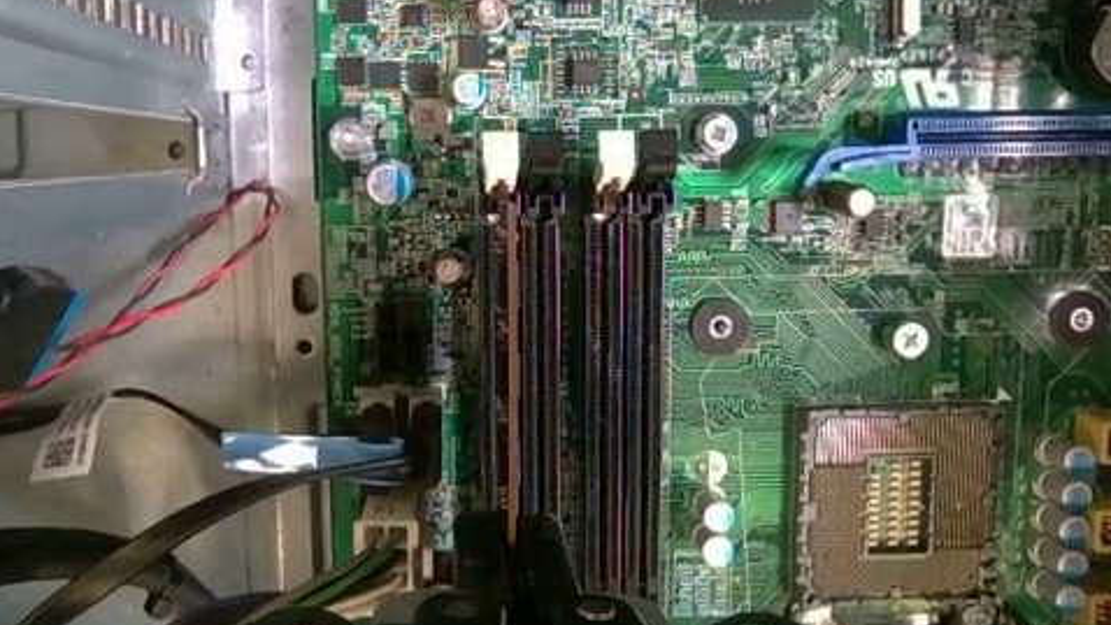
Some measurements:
Check whether the width of the empty processor socket is under 30mm. Answer yes or no.
No.
How far is the empty processor socket from where the picture was taken in mm?
191
